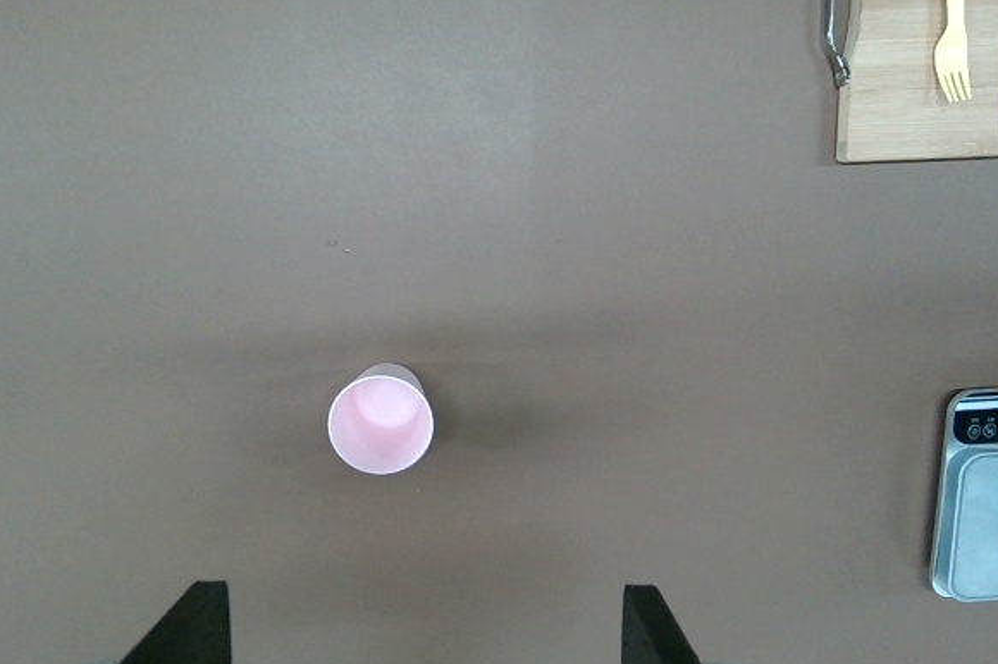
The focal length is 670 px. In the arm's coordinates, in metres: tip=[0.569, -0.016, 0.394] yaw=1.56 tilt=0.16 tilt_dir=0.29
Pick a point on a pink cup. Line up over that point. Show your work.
Pink cup: at (381, 417)
Going straight down, the gripper lands at: (436, 308)
Offset right in the picture ~ -0.049 m
Offset up in the picture ~ -0.091 m
Picture right, in the arm's axes = (cos(yaw), sin(yaw)) = (cos(1.56), sin(1.56)) = (0.011, 1.000)
Picture up, in the arm's axes = (-sin(yaw), cos(yaw)) = (-1.000, 0.011)
Move = offset right * picture right + offset up * picture up = -0.049 * (0.011, 1.000) + (-0.091) * (-1.000, 0.011) = (0.090, -0.050) m
New position = tip + move = (0.569, -0.016) + (0.090, -0.050) = (0.659, -0.066) m
Length of the move = sqrt(0.090**2 + (-0.050)**2) = 0.103 m
Already lined up (within 0.02 m)? 0.103 >= 0.02, so no
